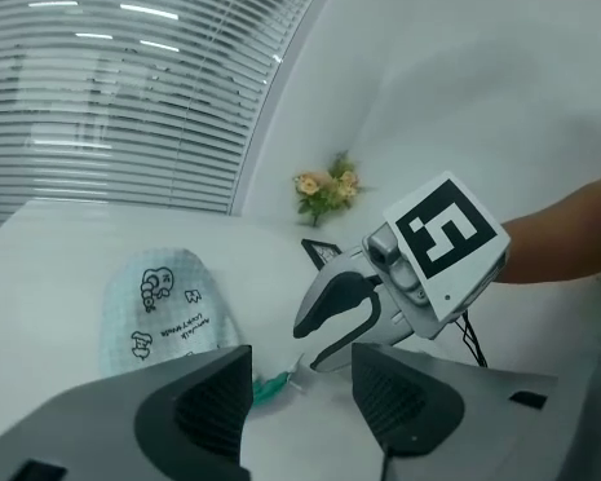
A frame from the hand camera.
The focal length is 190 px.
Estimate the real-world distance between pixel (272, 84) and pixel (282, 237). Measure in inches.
14.9
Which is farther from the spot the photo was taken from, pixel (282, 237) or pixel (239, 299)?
pixel (282, 237)
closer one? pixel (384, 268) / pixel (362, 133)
pixel (384, 268)
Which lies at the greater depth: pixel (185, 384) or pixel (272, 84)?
pixel (272, 84)
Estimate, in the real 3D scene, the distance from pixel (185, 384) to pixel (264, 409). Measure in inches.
6.7
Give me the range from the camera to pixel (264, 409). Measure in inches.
6.3
